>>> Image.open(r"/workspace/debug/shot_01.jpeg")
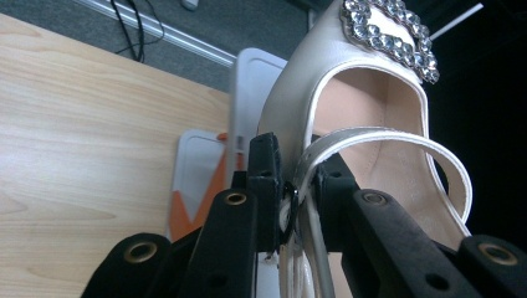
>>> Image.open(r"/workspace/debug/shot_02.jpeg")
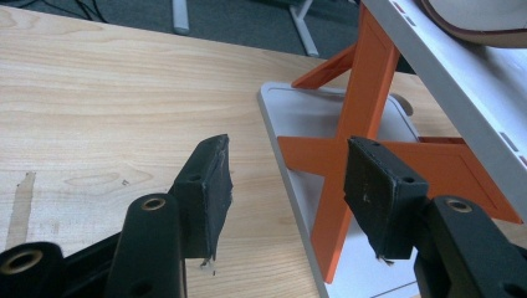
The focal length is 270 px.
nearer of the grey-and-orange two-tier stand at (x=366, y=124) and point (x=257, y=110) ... the grey-and-orange two-tier stand at (x=366, y=124)
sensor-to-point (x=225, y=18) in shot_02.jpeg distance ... 1.505 m
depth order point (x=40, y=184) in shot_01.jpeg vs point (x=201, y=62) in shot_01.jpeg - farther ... point (x=201, y=62) in shot_01.jpeg
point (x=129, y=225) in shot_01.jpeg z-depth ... 0.279 m
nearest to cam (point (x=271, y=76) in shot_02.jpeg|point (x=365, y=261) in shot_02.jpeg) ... point (x=365, y=261) in shot_02.jpeg
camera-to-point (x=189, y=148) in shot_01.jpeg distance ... 0.335 m
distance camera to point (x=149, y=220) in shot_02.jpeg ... 0.064 m
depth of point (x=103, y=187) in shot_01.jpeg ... 0.279 m
